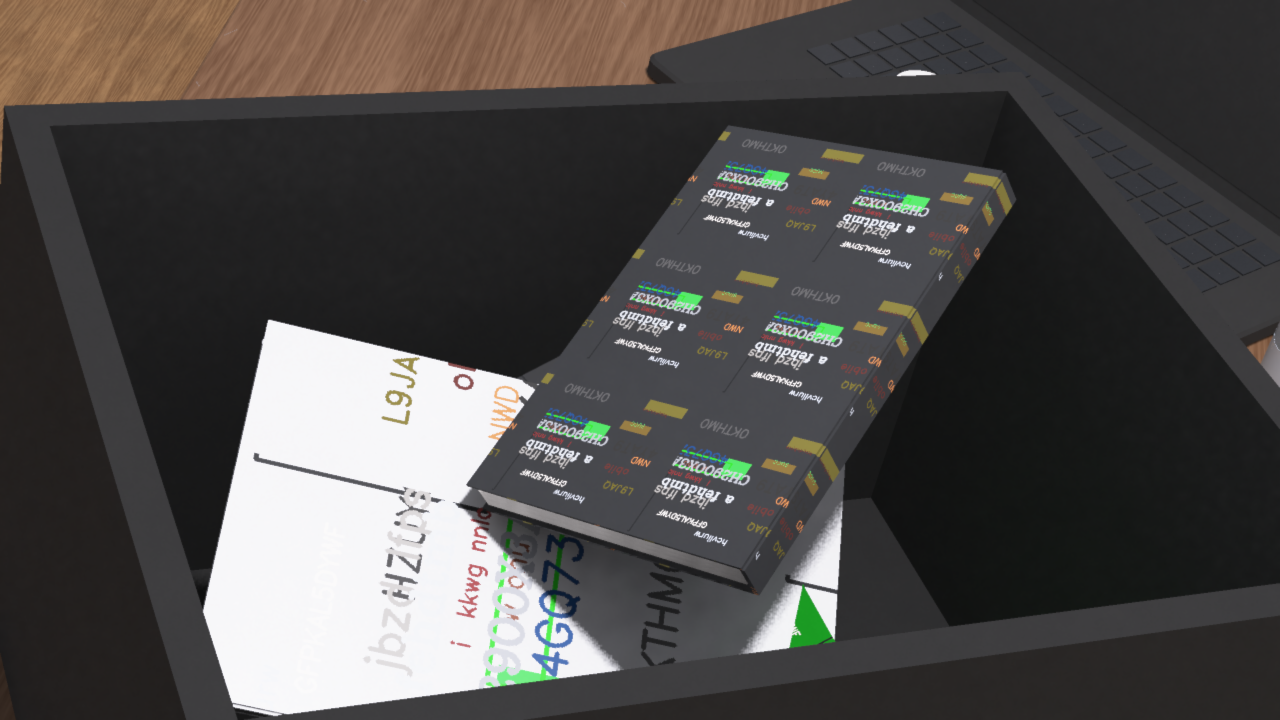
Need depth of the book @ (743, 352) from the camera.
Estimated at 838 mm.
Point (1014, 310) is how far from the camera?
Maybe 991 mm.
Measured from the camera, is point (1277, 136) farther than point (633, 180)?
Yes.
What depth does the camera see point (760, 614) at?
The camera is 865 mm from point (760, 614).
Which is at a greater distance from the camera, point (1038, 432) or point (974, 663)?
I think point (1038, 432).
Is point (433, 309) out past 1300 mm from the camera?
No.
Between point (760, 614) and the book @ (743, 352), what's the distance?
Just about 95 mm.
